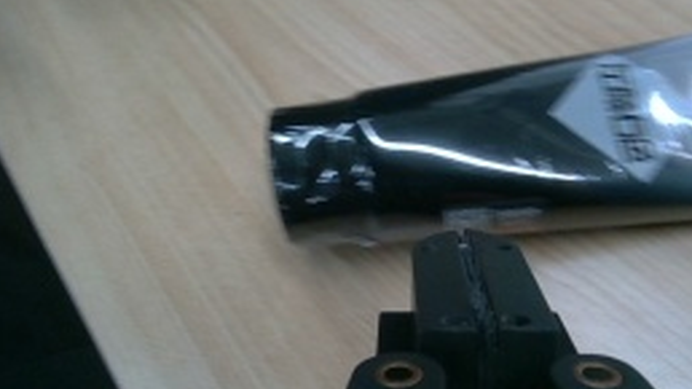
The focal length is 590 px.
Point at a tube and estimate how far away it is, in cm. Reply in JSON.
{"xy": [663, 132], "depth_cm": 14.7}
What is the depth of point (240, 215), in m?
0.184
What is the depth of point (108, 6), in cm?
23.7
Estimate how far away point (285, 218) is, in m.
0.146
